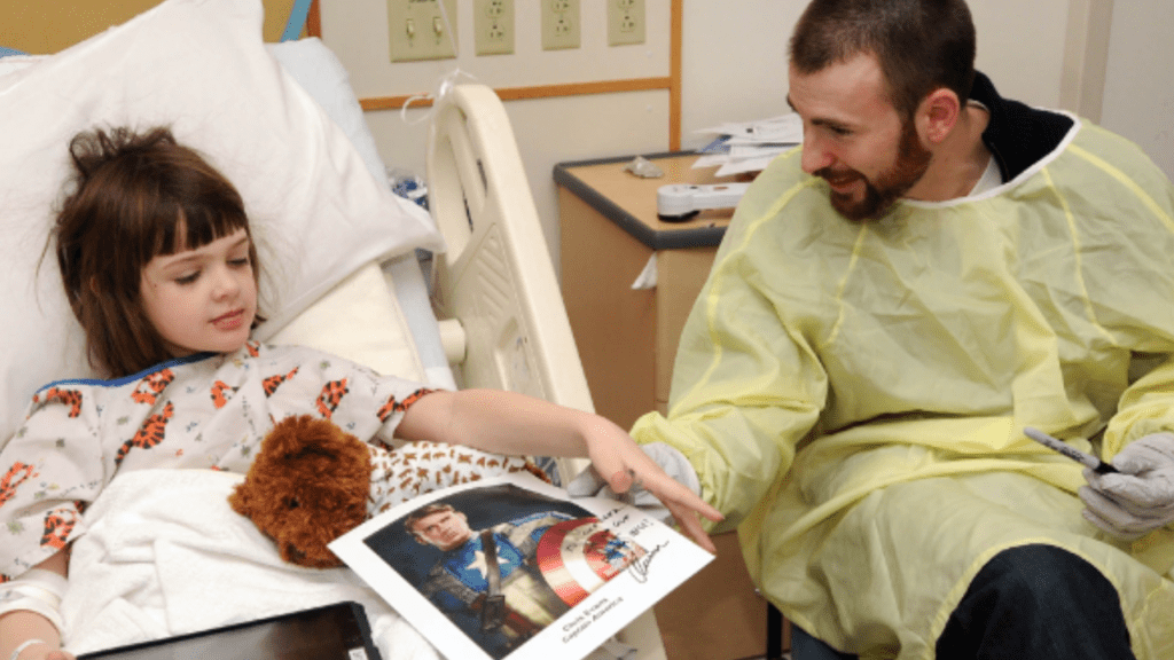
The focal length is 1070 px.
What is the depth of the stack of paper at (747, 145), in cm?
189.5
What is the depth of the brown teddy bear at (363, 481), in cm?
105.0
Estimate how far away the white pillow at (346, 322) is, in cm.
142.0
